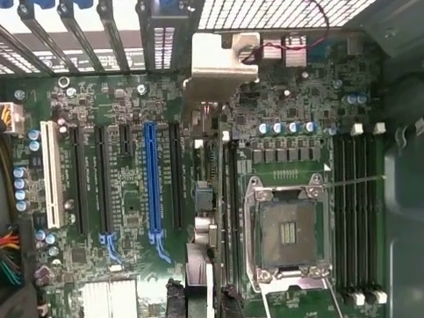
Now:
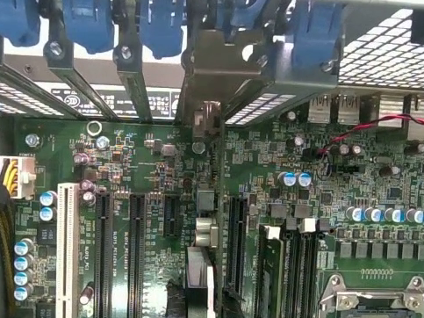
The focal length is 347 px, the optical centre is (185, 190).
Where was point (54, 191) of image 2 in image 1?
[39, 129]
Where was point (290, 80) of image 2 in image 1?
[161, 15]
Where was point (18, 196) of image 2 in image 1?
[13, 130]
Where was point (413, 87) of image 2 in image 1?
[282, 27]
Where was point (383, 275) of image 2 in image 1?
[290, 175]
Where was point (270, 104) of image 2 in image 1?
[167, 41]
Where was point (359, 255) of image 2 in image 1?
[268, 159]
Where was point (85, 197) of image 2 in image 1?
[61, 130]
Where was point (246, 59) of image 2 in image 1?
[135, 6]
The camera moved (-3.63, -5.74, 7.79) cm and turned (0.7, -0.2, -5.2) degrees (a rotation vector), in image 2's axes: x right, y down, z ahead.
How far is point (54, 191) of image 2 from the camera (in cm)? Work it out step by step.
In image 1: (39, 129)
Lens distortion: small
Corrected for the turn = (39, 129) rotated by (-0.7, 0.2, 5.2) degrees = (47, 121)
Disparity in y = 121 - 191 = -70 px
Pixels from centre = 121 - 190 = -69 px
Depth = (focal length * move down - pixels from centre * move ahead) / disparity = (347 * (-5.74) - (-69) * 7.79) / (-70) = (-1991.78 - (-537.51)) / (-70) = -1454.27 / (-70) = 20.8 cm
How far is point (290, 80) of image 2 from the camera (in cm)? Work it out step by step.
In image 1: (161, 15)
Lens distortion: small
Corrected for the turn = (161, 15) rotated by (-0.7, 0.2, 5.2) degrees = (178, 19)
Disparity in x = 178 - 290 = -112 px
Pixels from centre = 178 - 185 = -7 px
Depth = (focal length * move right - pixels from centre * move ahead) / disparity = (347 * (-3.63) - (-7) * 7.79) / (-112) = (-1259.61 - (-54.53)) / (-112) = -1205.08 / (-112) = 10.8 cm
